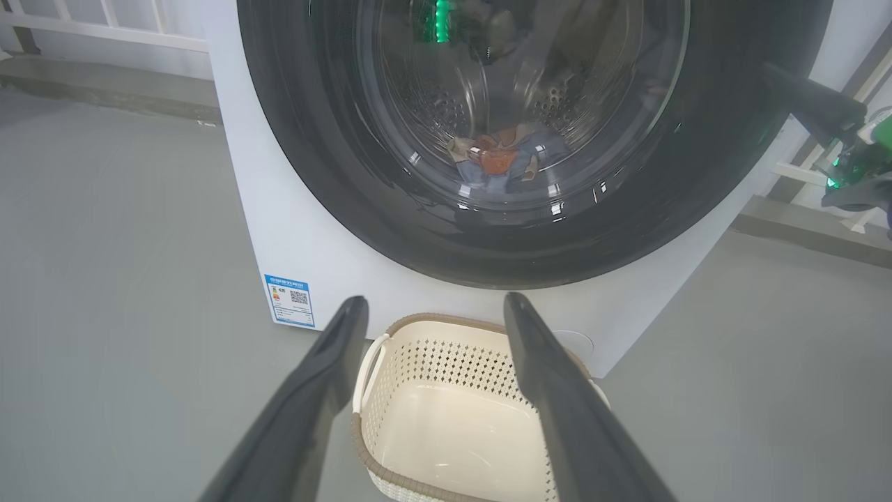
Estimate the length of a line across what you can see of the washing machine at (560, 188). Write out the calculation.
Actual size ≈ 59.0 cm
Opposite edges: (239, 188), (757, 188)
Apparent size = 757 - 239 = 518 px
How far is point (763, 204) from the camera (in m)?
1.182
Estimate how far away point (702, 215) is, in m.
0.334
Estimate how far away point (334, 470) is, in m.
0.436
